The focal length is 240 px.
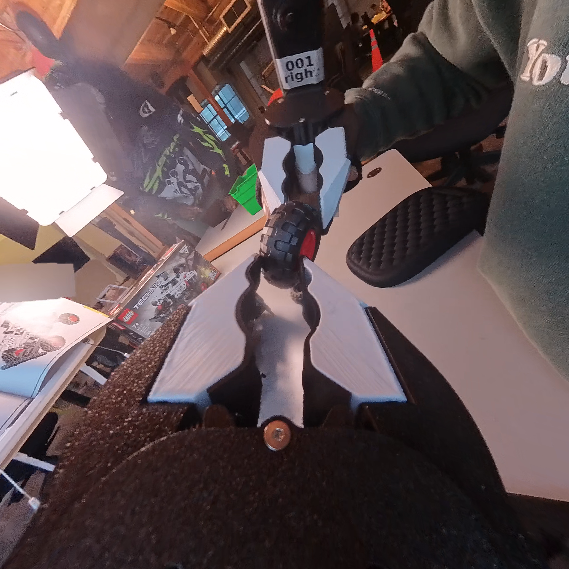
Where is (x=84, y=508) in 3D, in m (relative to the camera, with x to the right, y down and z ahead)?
(-0.036, 0.040, 0.043)

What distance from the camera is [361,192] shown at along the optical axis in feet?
1.73

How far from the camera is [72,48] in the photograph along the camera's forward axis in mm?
3103

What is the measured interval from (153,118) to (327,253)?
0.73 m

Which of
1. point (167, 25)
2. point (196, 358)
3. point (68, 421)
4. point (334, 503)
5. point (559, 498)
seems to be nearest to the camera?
point (334, 503)

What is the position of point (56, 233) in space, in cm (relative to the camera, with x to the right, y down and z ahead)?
(-149.8, -33.8, 157.1)

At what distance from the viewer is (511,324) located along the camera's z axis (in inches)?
8.14

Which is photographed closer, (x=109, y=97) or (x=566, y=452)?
(x=566, y=452)

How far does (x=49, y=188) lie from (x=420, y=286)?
2.646 feet

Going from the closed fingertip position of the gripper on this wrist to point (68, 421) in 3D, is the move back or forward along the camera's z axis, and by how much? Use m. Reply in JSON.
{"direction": "forward", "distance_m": 2.090}

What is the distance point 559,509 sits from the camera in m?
0.13

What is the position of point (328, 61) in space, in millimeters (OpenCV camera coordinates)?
(545, -2781, 2977)

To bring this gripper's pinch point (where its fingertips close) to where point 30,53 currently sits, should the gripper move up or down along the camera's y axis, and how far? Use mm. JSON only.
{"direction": "up", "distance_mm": 2687}

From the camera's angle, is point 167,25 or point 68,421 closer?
point 68,421

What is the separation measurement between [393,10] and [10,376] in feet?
18.77

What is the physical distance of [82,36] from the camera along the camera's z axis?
3.09m

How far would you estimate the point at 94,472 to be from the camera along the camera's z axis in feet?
0.16

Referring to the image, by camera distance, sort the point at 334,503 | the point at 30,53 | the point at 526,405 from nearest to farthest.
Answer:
the point at 334,503 → the point at 526,405 → the point at 30,53

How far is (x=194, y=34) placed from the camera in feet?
15.97

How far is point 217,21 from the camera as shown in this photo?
4.86m

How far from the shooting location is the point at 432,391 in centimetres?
6.6

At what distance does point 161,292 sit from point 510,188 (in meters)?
0.66

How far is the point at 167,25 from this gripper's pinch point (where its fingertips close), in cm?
698.1

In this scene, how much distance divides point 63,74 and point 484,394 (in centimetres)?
88.1

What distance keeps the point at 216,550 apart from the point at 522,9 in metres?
0.35

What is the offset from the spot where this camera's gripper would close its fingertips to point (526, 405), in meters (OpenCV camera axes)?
(0.172, 0.101, 0.017)

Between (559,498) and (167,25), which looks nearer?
(559,498)
